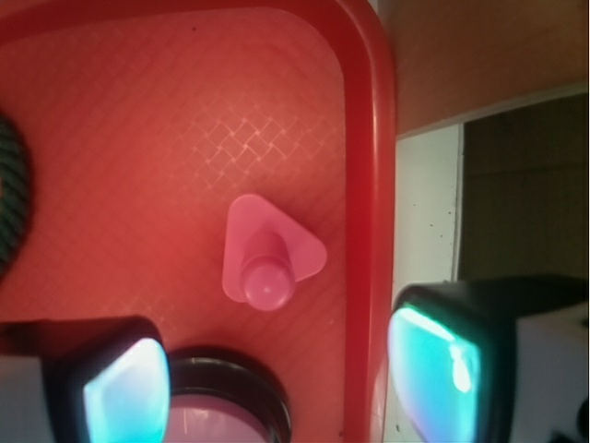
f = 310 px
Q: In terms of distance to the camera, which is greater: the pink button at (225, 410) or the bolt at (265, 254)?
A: the pink button
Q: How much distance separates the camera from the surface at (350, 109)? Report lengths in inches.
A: about 5.0 inches
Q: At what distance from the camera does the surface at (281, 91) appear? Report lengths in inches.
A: about 5.1 inches
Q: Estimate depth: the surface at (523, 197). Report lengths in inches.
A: about 5.4 inches
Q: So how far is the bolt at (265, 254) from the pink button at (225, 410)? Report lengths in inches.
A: about 2.9 inches
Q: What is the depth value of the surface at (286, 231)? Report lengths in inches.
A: about 4.9 inches
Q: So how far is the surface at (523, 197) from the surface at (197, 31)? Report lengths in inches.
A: about 6.6 inches
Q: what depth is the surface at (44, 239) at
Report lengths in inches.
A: about 5.4 inches
